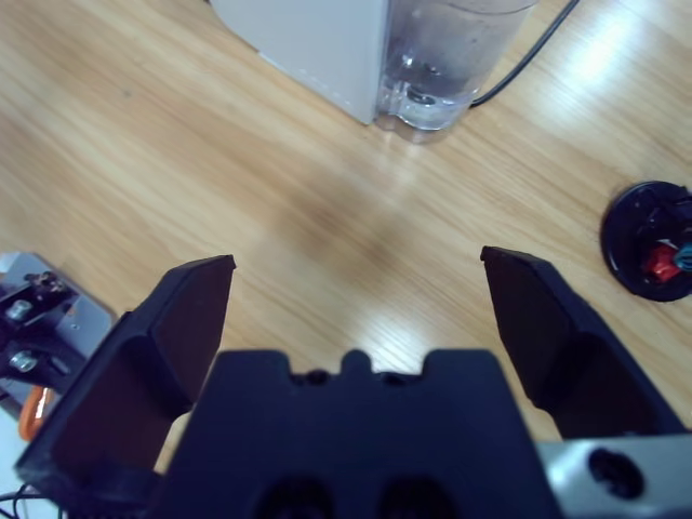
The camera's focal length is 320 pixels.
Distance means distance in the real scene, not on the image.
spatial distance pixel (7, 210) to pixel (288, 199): 10.5 inches
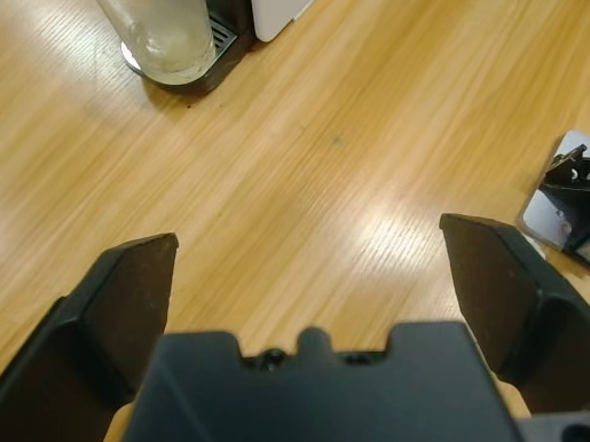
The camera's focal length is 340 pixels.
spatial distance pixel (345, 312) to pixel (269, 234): 3.4 inches
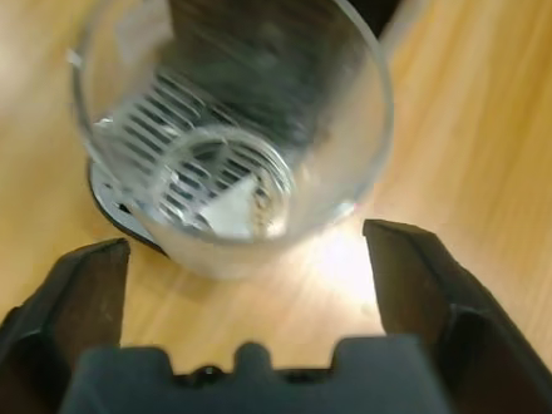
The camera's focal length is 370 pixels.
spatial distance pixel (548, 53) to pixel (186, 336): 11.2 inches
